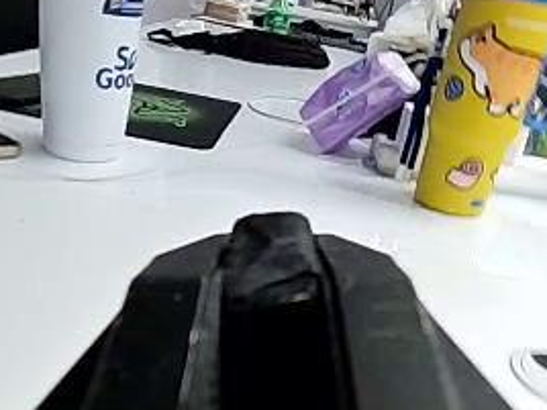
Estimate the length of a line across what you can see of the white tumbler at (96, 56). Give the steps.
Actual size ≈ 7.7 cm
Opposite edges: (40, 50), (135, 61)
Apparent size = √((135 - 40)² + (61 - 50)²) = 96 px
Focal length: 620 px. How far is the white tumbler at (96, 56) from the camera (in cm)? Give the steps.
Depth = focal length × actual size / apparent size = 620 × 7.7 / 96 = 49.7 cm
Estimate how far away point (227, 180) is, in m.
0.537
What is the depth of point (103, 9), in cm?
48.7
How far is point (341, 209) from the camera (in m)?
0.522
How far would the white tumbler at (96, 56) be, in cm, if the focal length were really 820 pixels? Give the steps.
Depth = focal length × actual size / apparent size = 820 × 7.7 / 96 = 65.8 cm
